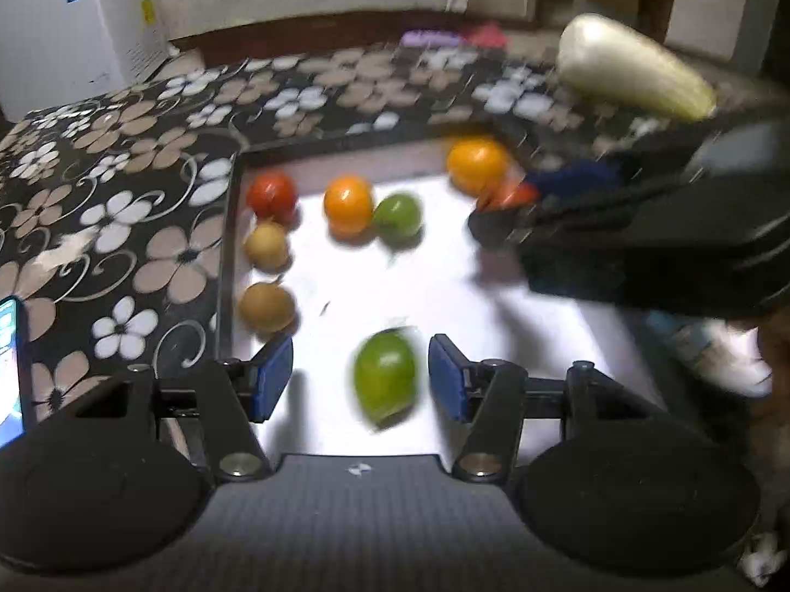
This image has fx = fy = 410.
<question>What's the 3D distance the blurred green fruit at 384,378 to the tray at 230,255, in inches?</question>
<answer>3.9 inches</answer>
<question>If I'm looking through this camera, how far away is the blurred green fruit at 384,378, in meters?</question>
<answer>0.143 meters</answer>
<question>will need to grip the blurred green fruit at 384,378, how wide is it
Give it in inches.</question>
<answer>1.0 inches</answer>
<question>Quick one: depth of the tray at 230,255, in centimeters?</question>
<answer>19.2 centimeters</answer>
